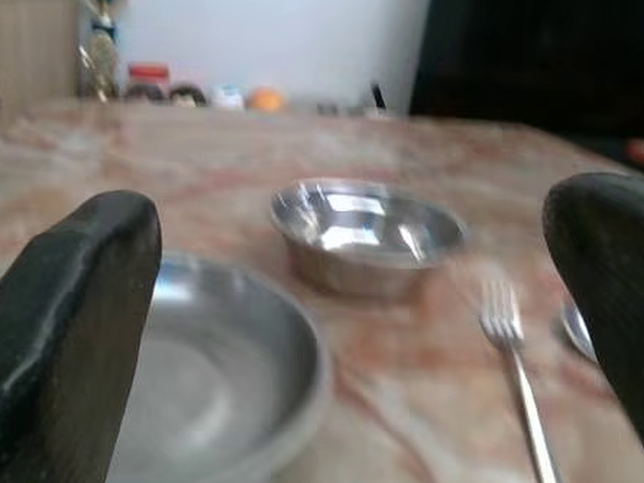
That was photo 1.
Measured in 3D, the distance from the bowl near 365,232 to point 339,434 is 20.1 cm.
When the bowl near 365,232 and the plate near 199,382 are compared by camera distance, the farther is the bowl.
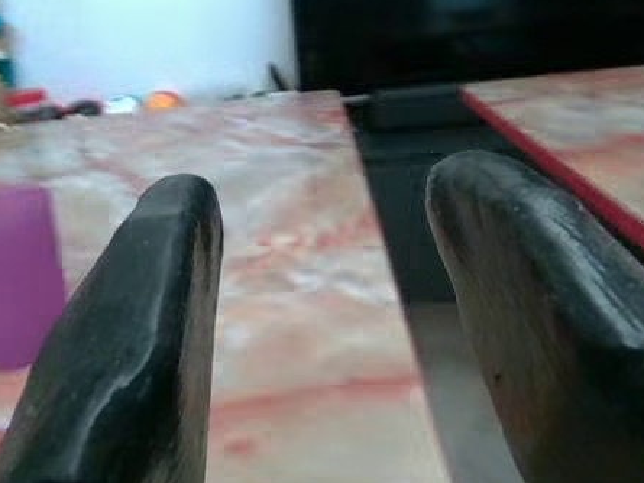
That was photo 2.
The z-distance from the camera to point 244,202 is 46.3 cm.
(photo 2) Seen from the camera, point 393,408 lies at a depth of 23.6 cm.
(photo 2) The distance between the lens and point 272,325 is 29.5 cm.
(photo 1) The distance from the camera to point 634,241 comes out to 8.4 cm.
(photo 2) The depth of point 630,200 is 43.3 cm.
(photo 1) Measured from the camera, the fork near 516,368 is 33.3 cm away.
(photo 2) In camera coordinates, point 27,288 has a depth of 27.7 cm.
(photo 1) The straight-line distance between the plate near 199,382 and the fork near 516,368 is 17.3 cm.
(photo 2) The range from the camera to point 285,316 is 30.3 cm.
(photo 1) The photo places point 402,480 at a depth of 24.9 cm.
